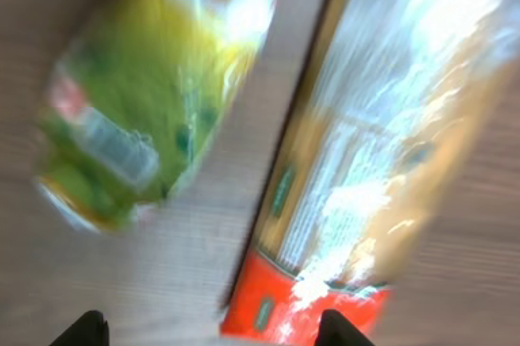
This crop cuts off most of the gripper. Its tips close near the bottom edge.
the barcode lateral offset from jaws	Left 4 cm
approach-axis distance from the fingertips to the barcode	10 cm
